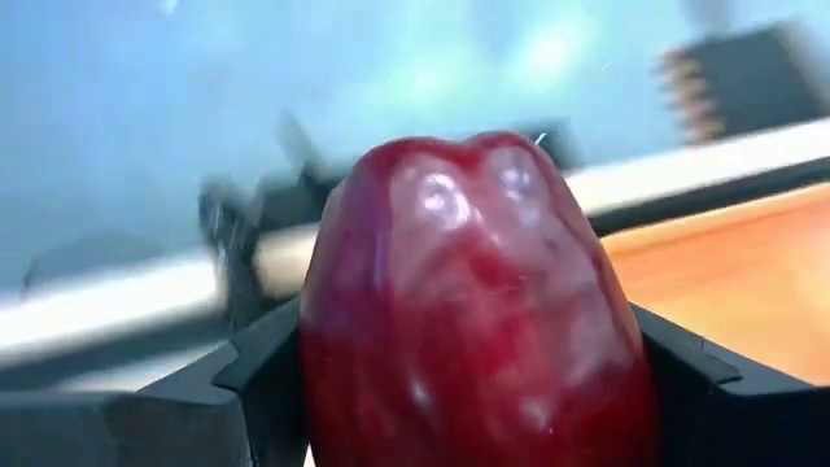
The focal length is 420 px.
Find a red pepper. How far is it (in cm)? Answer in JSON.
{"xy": [476, 365], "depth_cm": 6.1}
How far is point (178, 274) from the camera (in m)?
0.197
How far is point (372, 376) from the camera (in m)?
0.064
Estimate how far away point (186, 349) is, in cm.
19.2
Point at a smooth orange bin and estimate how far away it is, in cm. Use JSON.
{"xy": [724, 267], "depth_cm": 23.5}
